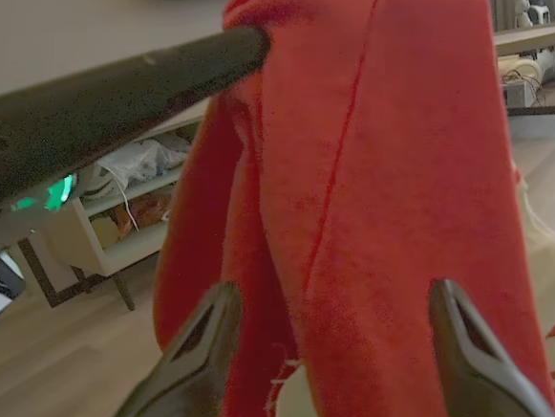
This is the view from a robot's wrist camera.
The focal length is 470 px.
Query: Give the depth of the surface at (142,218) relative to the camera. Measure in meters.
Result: ~1.69 m
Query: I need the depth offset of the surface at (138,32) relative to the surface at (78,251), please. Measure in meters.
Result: ~0.35 m
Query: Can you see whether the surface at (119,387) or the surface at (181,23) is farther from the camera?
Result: the surface at (181,23)
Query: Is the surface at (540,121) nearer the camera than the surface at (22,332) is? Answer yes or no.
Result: no
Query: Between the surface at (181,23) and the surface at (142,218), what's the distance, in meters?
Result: ~0.85 m
